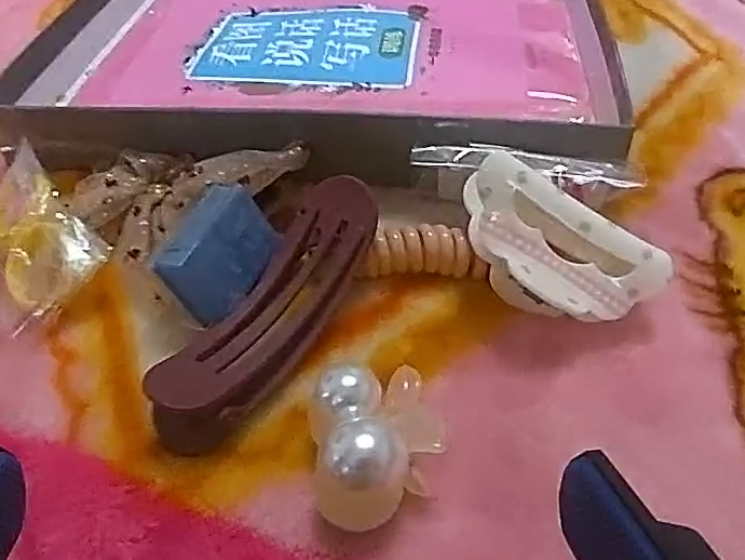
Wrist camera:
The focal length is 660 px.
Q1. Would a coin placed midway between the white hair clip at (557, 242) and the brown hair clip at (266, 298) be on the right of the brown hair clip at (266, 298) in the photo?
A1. Yes

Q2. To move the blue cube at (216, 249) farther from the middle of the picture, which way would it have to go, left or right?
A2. Left

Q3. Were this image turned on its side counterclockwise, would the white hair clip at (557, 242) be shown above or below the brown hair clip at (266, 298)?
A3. Above

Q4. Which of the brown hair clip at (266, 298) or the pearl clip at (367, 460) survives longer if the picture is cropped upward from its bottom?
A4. The brown hair clip

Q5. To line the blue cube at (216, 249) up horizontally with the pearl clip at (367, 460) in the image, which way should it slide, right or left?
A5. Right

